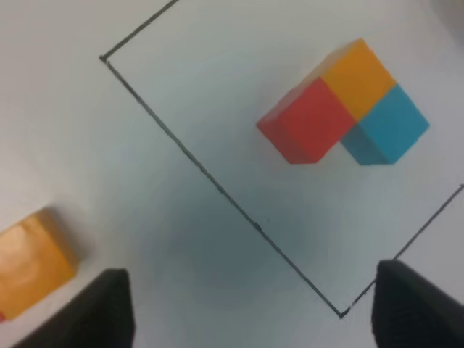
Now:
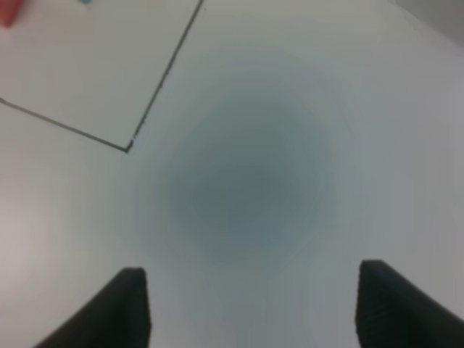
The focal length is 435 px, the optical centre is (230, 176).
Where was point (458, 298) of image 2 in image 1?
out of view
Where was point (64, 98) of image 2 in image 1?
[312, 248]
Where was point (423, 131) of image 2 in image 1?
out of view
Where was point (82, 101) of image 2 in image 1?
[326, 256]
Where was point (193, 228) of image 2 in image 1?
out of view
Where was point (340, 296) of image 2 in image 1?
out of view
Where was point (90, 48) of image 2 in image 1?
[351, 210]
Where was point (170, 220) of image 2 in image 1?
out of view
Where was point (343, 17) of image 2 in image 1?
out of view
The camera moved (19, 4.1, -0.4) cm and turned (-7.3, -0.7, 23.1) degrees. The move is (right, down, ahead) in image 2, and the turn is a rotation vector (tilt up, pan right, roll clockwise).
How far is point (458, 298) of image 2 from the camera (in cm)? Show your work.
Same point in image 1: out of view, so can't triangulate
Depth by eye ≈ 41.1 cm
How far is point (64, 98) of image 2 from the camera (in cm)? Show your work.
Same point in image 1: (312, 248)
Lens distortion: small
With the camera's turn undone = (312, 248) rotated by (7.3, 0.7, -23.1) degrees = (327, 155)
Disparity in x = 327 - 64 = 263 px
Pixels from centre = 327 - 230 = 97 px
Depth = (focal length * move right - pixels from centre * move ahead) / disparity = (435 * 19 - 97 * (-0.4)) / 263 = (8265 - (-38.8)) / 263 = 8303.8 / 263 = 31.6 cm
